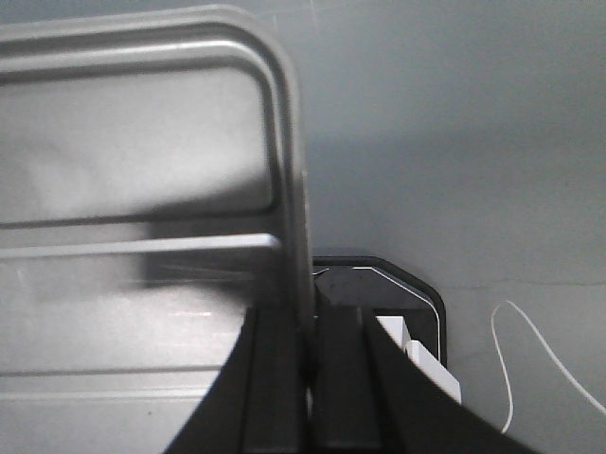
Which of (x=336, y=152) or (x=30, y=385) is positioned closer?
(x=30, y=385)

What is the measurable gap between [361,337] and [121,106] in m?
0.092

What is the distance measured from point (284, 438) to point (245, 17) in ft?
0.317

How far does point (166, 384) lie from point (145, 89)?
97mm

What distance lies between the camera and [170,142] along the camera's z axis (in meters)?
0.135

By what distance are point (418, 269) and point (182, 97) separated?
935mm

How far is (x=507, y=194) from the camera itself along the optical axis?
97.3cm

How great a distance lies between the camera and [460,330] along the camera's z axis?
1.007 m

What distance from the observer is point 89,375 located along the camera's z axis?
155 mm

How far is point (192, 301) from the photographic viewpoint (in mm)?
145

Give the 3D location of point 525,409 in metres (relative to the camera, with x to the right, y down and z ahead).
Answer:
(0.476, 0.423, 1.006)

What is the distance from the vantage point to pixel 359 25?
3.200 ft

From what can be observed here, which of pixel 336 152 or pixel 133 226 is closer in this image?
pixel 133 226

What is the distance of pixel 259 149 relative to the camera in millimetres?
134

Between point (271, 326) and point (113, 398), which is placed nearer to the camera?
point (271, 326)

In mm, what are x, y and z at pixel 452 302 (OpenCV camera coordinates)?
(321, 196, 1010)

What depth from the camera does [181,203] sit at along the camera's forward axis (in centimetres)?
13.8

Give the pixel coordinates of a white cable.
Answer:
(549, 350)
